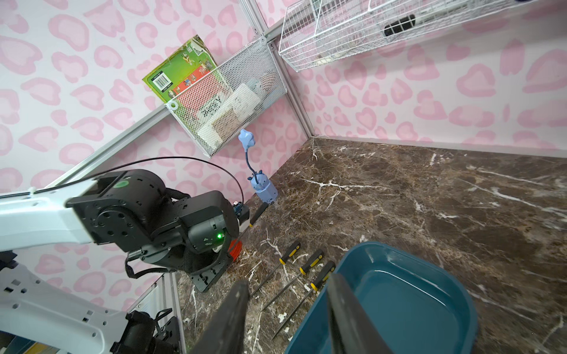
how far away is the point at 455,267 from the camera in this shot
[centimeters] 30.5
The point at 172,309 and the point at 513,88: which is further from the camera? point at 172,309
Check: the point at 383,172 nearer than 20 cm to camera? no
